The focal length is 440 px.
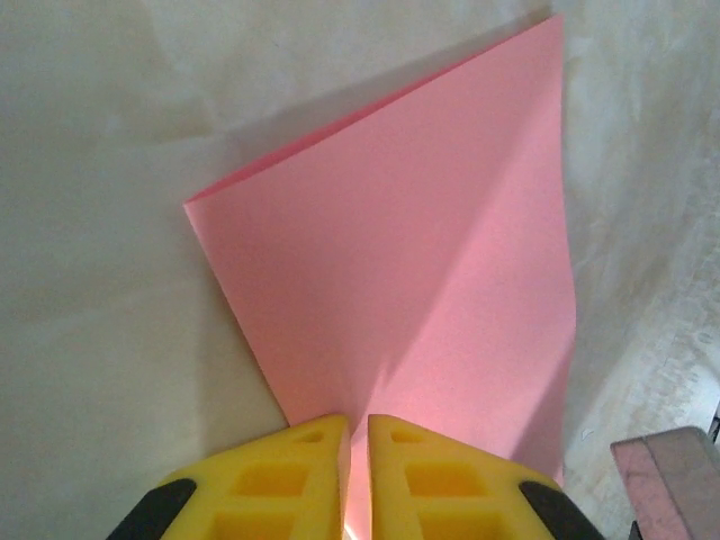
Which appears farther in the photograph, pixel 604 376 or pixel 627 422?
pixel 627 422

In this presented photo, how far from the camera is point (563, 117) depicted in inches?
4.63

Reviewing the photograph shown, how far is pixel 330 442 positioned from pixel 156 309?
3.6 centimetres

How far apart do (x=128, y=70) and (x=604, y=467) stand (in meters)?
0.295

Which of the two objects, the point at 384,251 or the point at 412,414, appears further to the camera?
the point at 412,414

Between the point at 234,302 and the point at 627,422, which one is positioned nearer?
the point at 234,302

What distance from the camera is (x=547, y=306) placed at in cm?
14.5

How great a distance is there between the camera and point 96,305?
0.185ft

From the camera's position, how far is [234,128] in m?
0.062

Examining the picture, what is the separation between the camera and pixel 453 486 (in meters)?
0.072

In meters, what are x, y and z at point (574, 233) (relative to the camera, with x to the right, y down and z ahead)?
(0.071, -0.013, 0.142)

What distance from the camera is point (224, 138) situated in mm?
61

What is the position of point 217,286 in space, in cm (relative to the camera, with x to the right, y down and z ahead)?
(-2.0, 0.2, 6.7)

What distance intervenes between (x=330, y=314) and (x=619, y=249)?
140mm

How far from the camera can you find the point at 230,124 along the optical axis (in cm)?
6.1

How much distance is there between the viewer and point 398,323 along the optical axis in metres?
0.099

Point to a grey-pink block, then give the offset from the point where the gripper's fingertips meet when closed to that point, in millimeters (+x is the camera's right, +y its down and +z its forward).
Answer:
(666, 485), offset (76, 17, 13)

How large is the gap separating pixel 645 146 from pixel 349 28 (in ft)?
0.466
